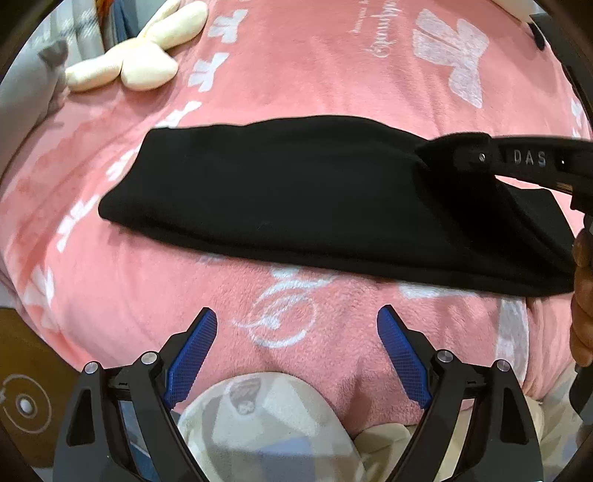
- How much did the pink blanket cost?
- The photo can't tell me that.
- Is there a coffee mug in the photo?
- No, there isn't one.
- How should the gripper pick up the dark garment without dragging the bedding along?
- Pinch only a raised fold of the garment and lift it straight up before moving sideways.
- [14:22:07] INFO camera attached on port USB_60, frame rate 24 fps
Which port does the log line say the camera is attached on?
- The log line says the camera is attached on port USB_60.
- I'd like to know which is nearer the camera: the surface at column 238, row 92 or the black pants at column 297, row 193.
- the black pants at column 297, row 193
